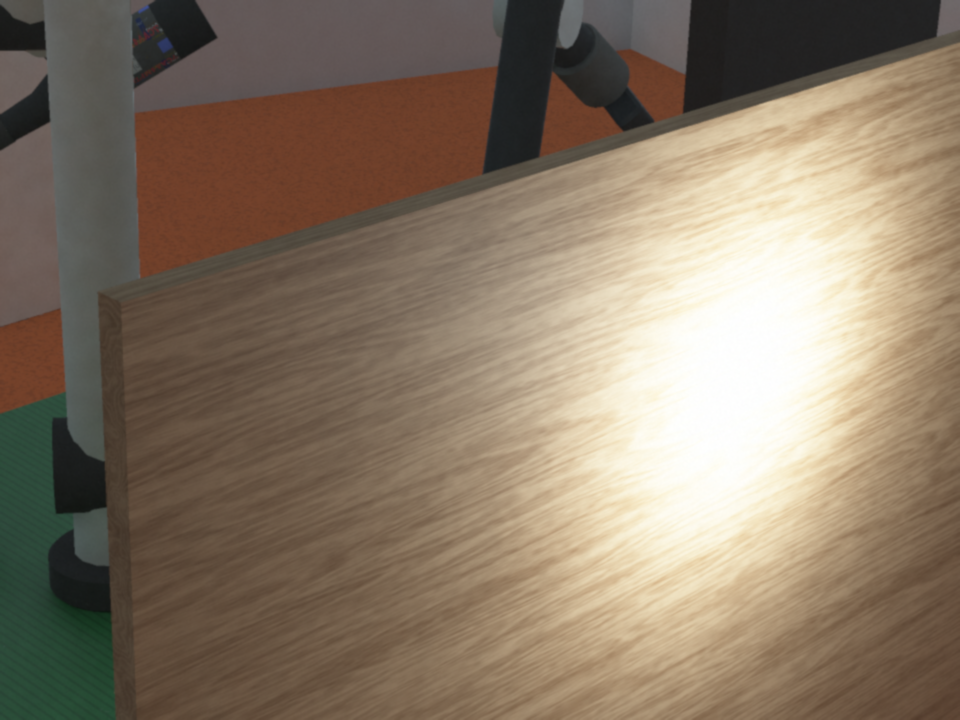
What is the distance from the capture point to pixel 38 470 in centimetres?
210.4

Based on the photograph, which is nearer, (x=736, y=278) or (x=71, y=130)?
(x=736, y=278)

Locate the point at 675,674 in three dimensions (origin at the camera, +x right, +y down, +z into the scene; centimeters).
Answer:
(14.5, 23.3, 161.1)

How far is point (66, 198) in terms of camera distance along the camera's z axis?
1.691 m

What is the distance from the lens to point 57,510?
1841 millimetres

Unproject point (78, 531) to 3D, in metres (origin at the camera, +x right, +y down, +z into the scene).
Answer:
(-0.345, 0.147, 1.869)

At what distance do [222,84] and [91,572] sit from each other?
3818 mm

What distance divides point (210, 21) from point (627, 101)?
11.319 ft

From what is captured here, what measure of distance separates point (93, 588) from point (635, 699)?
521 millimetres

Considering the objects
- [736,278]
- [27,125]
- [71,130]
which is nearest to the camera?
[736,278]

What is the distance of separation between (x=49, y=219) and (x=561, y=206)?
3003mm

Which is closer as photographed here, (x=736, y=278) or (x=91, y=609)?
(x=736, y=278)

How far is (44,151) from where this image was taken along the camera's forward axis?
415.2cm

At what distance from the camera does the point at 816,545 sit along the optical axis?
170.1 cm

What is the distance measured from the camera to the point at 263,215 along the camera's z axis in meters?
4.824

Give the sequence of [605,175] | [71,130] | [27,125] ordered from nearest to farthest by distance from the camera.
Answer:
[605,175], [71,130], [27,125]

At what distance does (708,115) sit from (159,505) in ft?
1.573

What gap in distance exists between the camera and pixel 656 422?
1.492m

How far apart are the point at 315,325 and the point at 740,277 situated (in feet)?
1.309

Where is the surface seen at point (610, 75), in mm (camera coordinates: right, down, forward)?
(129, -282, 2158)

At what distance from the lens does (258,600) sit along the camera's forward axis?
1.259m

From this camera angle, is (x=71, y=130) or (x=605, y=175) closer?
(x=605, y=175)

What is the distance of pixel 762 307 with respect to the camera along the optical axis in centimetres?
154.2
